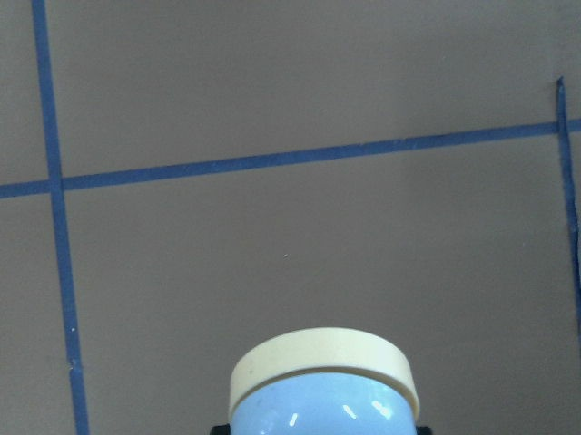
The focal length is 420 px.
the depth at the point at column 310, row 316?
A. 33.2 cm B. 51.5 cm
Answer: A. 33.2 cm
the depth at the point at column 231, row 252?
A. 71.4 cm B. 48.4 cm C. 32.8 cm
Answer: C. 32.8 cm
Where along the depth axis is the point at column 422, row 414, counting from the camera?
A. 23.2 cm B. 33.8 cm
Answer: B. 33.8 cm
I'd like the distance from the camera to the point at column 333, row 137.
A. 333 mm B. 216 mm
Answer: A. 333 mm
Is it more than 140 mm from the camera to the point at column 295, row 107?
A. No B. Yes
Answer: B. Yes
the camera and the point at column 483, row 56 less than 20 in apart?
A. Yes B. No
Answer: A. Yes
